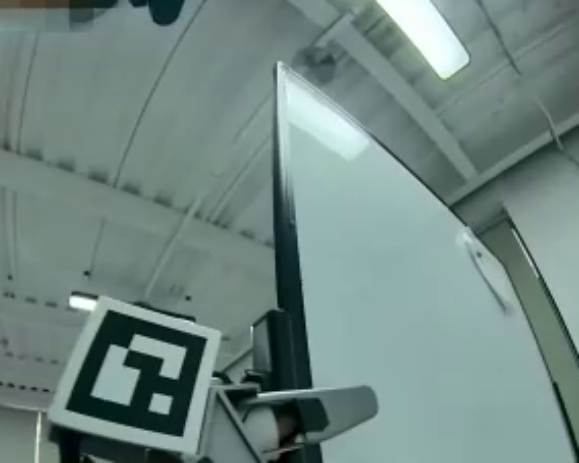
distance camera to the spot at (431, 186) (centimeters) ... 220.0
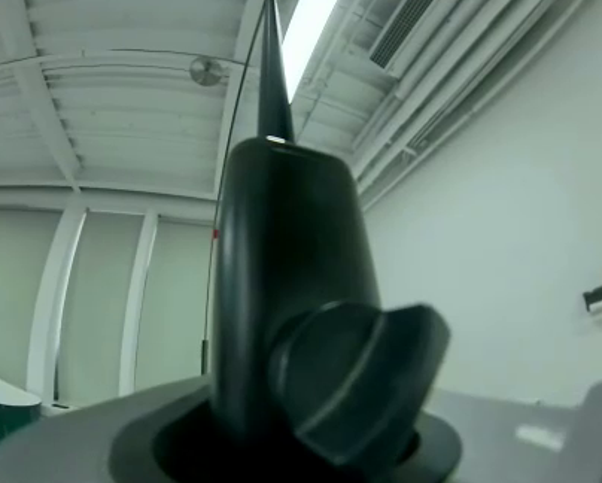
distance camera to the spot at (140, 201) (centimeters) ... 200.0
